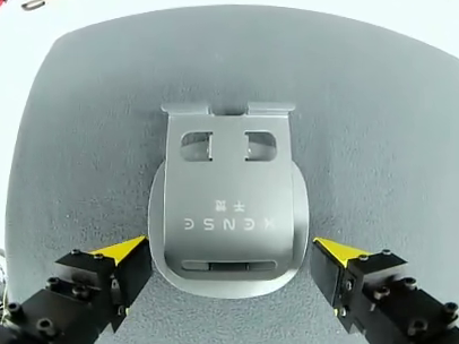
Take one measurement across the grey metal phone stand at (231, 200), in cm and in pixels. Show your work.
Physical span ≈ 8.3 cm
Edges: (149, 200), (306, 200)
Span in pixels = 306 - 149 = 157 px
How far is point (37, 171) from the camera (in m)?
0.123
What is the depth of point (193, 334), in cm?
10.3
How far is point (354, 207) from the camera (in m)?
0.119
